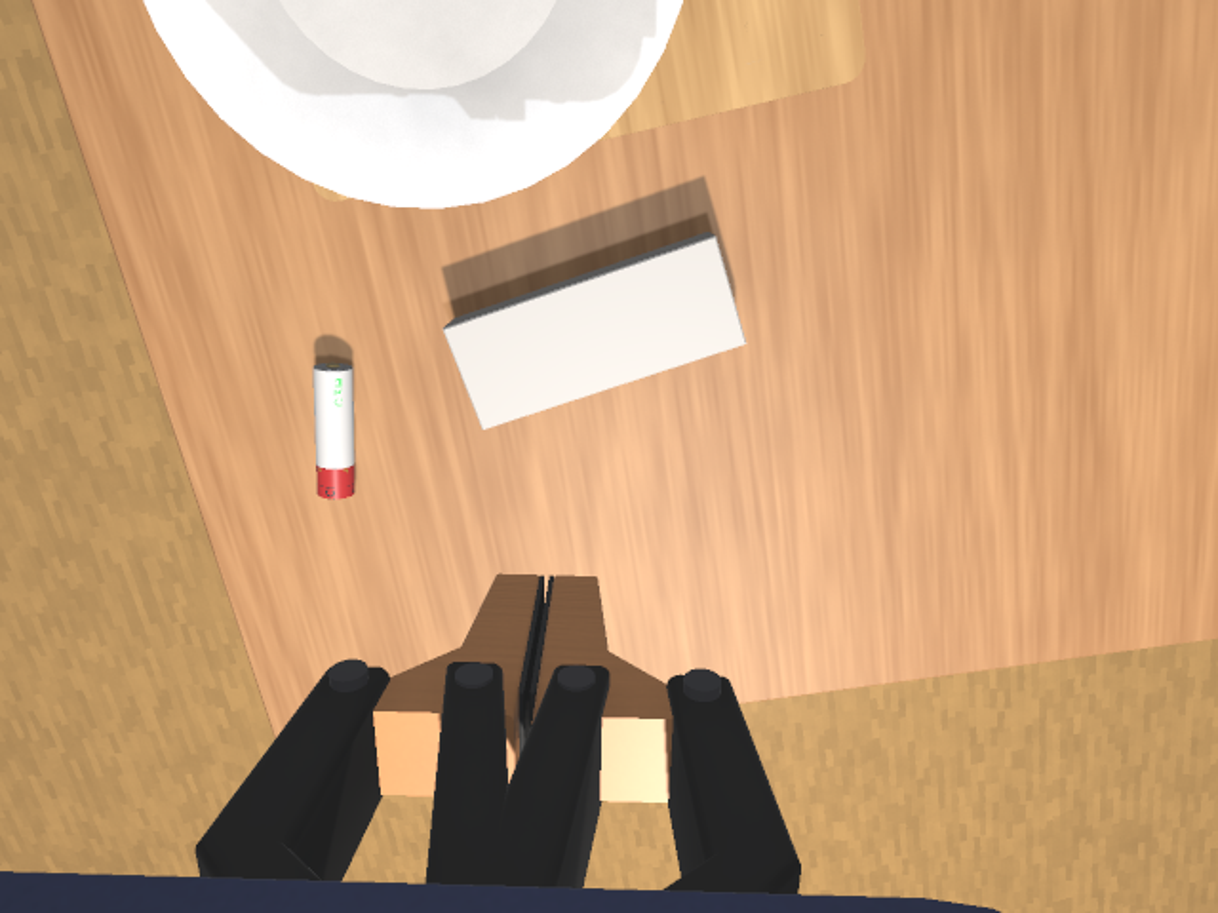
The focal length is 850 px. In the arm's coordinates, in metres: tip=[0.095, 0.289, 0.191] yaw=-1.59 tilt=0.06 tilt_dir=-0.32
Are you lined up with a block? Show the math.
Block: at (596, 331)
Going straight down, the gripper lands at: (586, 330)
Offset right in the picture ≈ 0.004 m
Offset up in the picture ≈ -0.001 m
Picture right, in the arm's axes = (cos(yaw), sin(yaw)) = (cos(-1.59), sin(-1.59)) = (-0.019, -1.000)
Picture up, in the arm's axes = (-sin(yaw), cos(yaw)) = (1.000, -0.019)
Move = offset right × picture right + offset up × picture up = 0.004 × (-0.019, -1.000) + (-0.001) × (1.000, -0.019) = (-0.001, -0.004) m
Target = tip + move = (0.095, 0.289) + (-0.001, -0.004) = (0.094, 0.285) m
Length of the move = √((-0.001)² + (-0.004)²) = 0.004 m
Lined up (within 0.02 m)? 0.004 < 0.02, so yes
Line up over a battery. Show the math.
Battery: at (333, 430)
Going straight down, the gripper lands at: (586, 330)
Offset right in the picture ≈ -0.121 m
Offset up in the picture ≈ -0.054 m
Picture right, in the arm's axes = (cos(yaw), sin(yaw)) = (cos(-1.59), sin(-1.59)) = (-0.019, -1.000)
Picture up, in the arm's axes = (-sin(yaw), cos(yaw)) = (1.000, -0.019)
Move = offset right × picture right + offset up × picture up = -0.121 × (-0.019, -1.000) + (-0.054) × (1.000, -0.019) = (-0.052, 0.122) m
Target = tip + move = (0.095, 0.289) + (-0.052, 0.122) = (0.043, 0.411) m
Length of the move = √((-0.052)² + 0.122²) = 0.133 m
Lined up already (within 0.02 m)? 0.133 ≥ 0.02, so no
